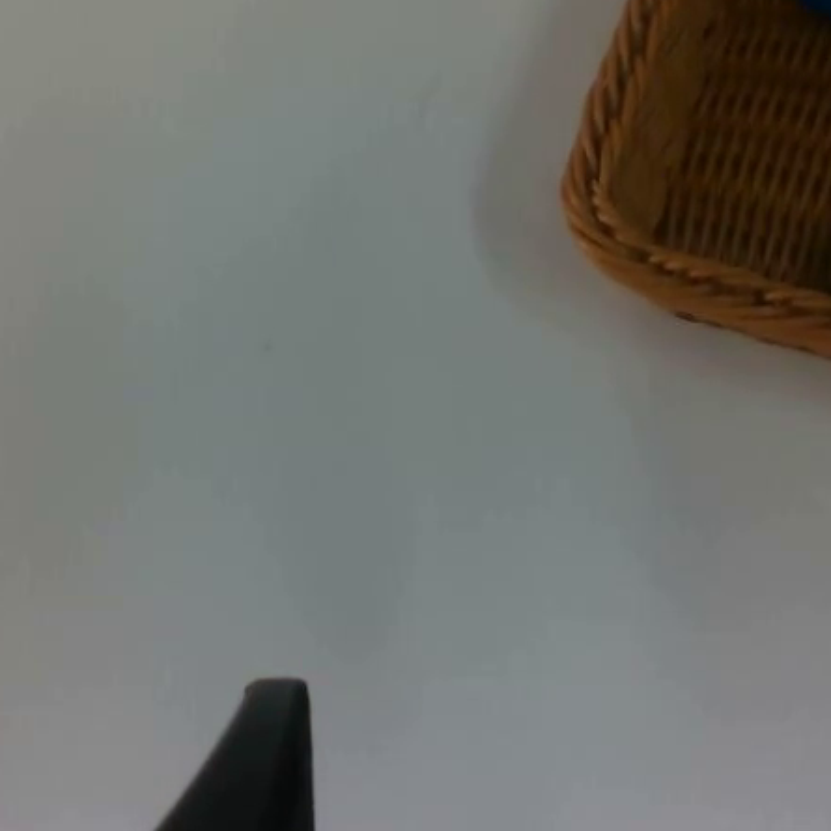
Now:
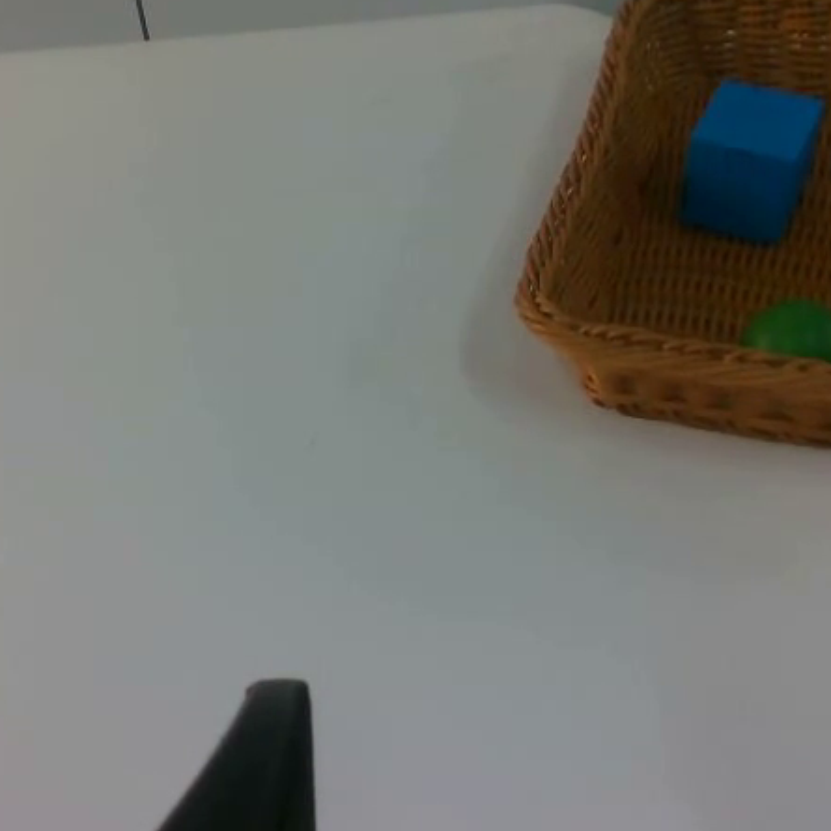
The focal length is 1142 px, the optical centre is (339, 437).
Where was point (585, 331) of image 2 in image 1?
[658, 263]
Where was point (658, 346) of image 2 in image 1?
[757, 297]
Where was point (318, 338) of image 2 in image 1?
[284, 166]
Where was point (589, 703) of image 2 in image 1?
[602, 739]
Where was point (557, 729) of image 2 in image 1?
[561, 773]
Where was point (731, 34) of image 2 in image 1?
out of view
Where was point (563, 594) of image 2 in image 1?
[582, 587]
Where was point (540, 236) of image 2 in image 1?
[607, 72]
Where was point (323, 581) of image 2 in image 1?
[286, 553]
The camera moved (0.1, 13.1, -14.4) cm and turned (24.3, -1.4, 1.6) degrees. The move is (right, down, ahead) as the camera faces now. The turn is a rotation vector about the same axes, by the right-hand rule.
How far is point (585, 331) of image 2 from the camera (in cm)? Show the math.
Same point in image 1: (658, 263)
Lens distortion: small
With the camera's turn undone = (658, 263) rotated by (-24.3, 1.4, -1.6) degrees = (699, 747)
Disparity in y = 747 − 331 = 416 px
Pixels from centre = 747 − 437 = 310 px
Depth = (focal length × move down − pixels from centre × move ahead) / disparity = (1142 × 13.1 − 310 × (-14.4)) / 416 = (14960.2 − (-4464)) / 416 = 19424.2 / 416 = 46.7 cm
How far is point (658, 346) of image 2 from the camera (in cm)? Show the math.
Same point in image 1: (757, 297)
Lens distortion: small
With the camera's turn undone = (757, 297) rotated by (-24.3, 1.4, -1.6) degrees = (808, 781)
Disparity in y = 781 − 346 = 435 px
Pixels from centre = 781 − 437 = 344 px
Depth = (focal length × move down − pixels from centre × move ahead) / disparity = (1142 × 13.1 − 344 × (-14.4)) / 435 = (14960.2 − (-4953.6)) / 435 = 19913.8 / 435 = 45.8 cm
